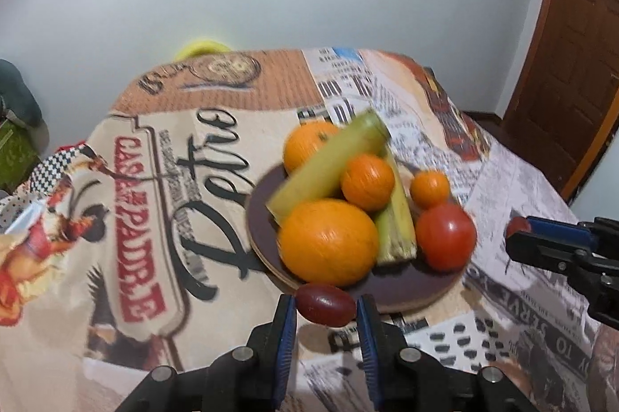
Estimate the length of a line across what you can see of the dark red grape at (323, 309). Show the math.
Actual span ≈ 1.8 cm
Edges: (320, 324), (330, 285)
Span in the image = √((330 - 320)² + (324 - 285)²) = 40 px
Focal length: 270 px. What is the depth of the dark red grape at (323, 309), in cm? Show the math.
Distance from the camera = focal length · actual span / span in the image = 270 · 1.8 / 40 = 12.2 cm
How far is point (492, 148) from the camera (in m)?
0.360
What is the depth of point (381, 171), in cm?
17.5
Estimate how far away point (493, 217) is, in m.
0.259
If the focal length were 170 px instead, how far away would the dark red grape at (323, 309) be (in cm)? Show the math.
Distance from the camera = focal length · actual span / span in the image = 170 · 1.8 / 40 = 7.7 cm
